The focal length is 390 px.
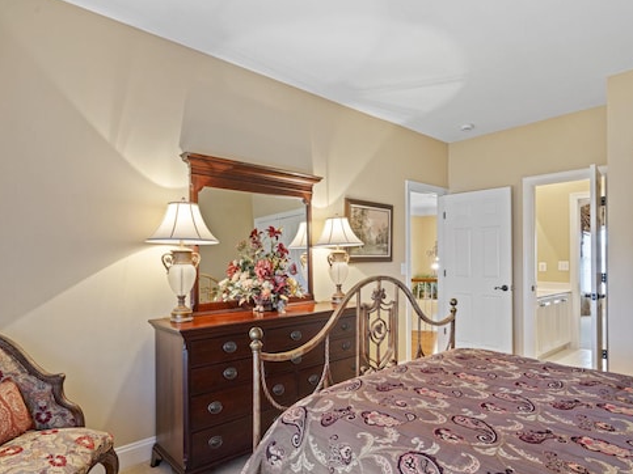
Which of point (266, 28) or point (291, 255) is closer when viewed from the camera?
point (266, 28)

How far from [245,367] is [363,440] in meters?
1.33

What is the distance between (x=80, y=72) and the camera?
2257mm

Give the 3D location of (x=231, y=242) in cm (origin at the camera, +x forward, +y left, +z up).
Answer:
(282, 63, -5)

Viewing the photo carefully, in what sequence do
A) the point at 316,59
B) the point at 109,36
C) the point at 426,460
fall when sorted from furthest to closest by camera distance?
1. the point at 316,59
2. the point at 109,36
3. the point at 426,460

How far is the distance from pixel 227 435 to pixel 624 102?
3.94 meters

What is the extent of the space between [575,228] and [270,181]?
4813mm

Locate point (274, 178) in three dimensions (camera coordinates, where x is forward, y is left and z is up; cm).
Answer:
(310, 34, 46)

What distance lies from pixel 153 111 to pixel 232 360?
5.54 feet

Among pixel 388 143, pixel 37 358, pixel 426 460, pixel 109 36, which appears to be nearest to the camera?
pixel 426 460

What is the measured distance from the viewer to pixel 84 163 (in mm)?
2242

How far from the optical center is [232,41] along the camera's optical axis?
2.69 metres

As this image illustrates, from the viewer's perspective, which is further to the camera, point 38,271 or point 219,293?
point 219,293

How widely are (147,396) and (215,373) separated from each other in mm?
618

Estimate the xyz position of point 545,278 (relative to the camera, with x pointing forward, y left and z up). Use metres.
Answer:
(5.98, -3.42, -0.63)

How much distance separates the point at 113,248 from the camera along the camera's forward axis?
7.61 ft

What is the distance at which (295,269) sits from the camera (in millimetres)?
3232

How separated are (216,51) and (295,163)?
40.8 inches

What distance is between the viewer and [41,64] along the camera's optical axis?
2123 mm

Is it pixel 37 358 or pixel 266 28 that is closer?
pixel 37 358

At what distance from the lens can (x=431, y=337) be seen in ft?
20.7

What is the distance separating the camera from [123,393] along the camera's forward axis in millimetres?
2326

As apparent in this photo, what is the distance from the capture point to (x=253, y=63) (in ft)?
9.80
